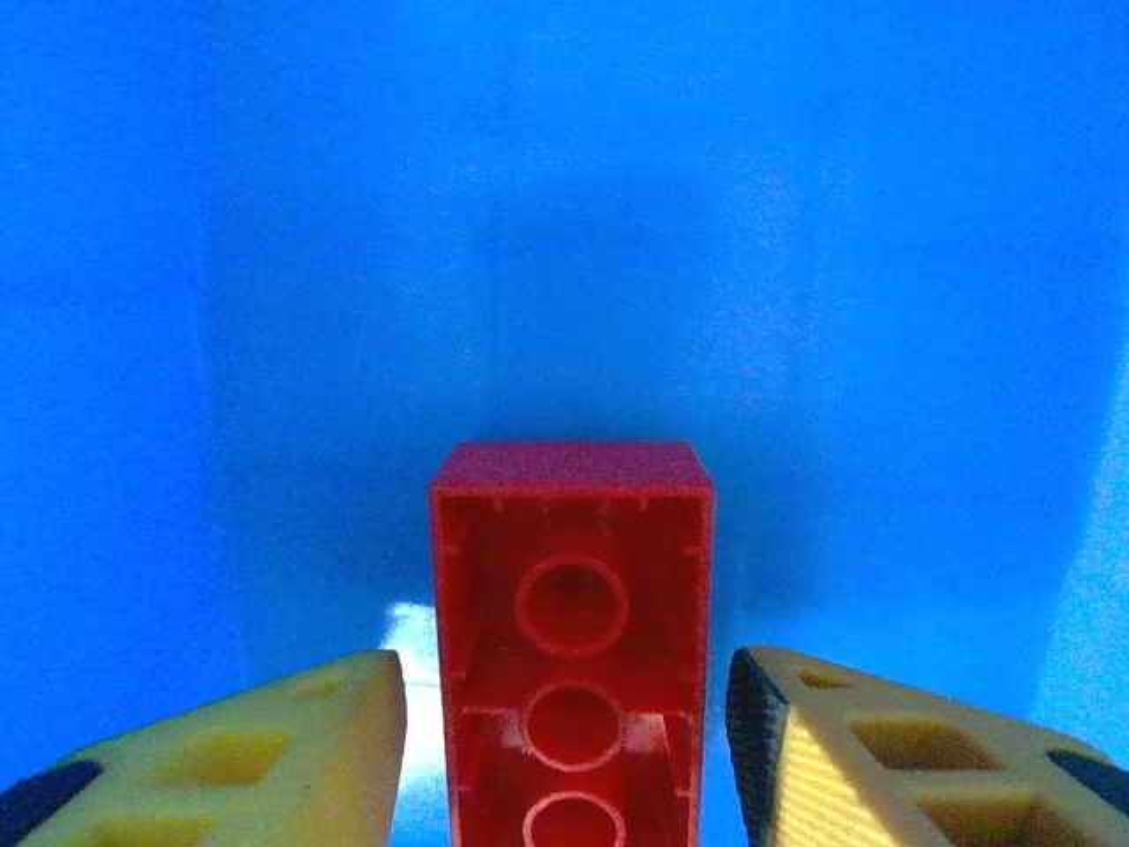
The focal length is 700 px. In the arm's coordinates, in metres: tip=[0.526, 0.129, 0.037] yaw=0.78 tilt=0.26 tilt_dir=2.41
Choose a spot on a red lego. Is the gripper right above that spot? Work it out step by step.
Red lego: at (574, 602)
Spot straight below the gripper: (567, 687)
Gap right in the image: about 0.001 m
Gap up in the image: about 0.016 m
Image right, in the arm's axes = (cos(yaw), sin(yaw)) = (cos(0.78), sin(0.78)) = (0.711, 0.703)
Image up, in the arm's axes = (-sin(yaw), cos(yaw)) = (-0.703, 0.711)
Move = gap right * image right + gap up * image up = 0.001 * (0.711, 0.703) + 0.016 * (-0.703, 0.711) = (-0.011, 0.012) m
Target = tip + move = (0.526, 0.129) + (-0.011, 0.012) = (0.515, 0.141) m
Distance to move = sqrt((-0.011)^2 + 0.012^2) = 0.016 m
Lined up (within 0.02 m)? 0.016 < 0.02, so yes
